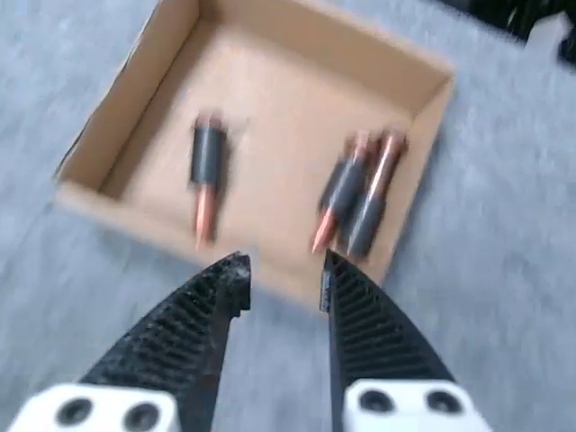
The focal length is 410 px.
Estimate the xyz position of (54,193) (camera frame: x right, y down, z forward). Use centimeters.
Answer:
(-12.6, -0.9, 22.4)

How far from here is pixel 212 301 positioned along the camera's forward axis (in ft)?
0.353

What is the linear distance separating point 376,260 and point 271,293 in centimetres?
6.0

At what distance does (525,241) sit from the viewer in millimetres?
244

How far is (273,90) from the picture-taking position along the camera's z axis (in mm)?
251

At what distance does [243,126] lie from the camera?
24.4cm

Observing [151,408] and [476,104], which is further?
[476,104]

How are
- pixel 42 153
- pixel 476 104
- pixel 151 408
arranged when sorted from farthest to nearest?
1. pixel 476 104
2. pixel 42 153
3. pixel 151 408

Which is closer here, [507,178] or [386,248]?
[386,248]

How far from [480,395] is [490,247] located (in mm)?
82

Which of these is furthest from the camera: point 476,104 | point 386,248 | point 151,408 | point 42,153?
point 476,104

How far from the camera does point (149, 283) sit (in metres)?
0.218

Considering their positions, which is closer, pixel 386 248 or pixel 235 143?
pixel 386 248

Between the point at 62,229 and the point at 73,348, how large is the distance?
6.3 centimetres

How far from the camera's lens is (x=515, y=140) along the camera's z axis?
259 millimetres

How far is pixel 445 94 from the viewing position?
225 millimetres

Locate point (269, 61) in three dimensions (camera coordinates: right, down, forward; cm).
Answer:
(-0.9, -9.2, 25.6)

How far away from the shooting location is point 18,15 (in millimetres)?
246

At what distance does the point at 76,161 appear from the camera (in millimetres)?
197

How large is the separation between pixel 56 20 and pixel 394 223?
23.3cm

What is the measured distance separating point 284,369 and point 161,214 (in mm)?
107

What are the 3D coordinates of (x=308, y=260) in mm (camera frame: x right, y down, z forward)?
(13, 29, 228)

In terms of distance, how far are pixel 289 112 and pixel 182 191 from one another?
8.0 centimetres
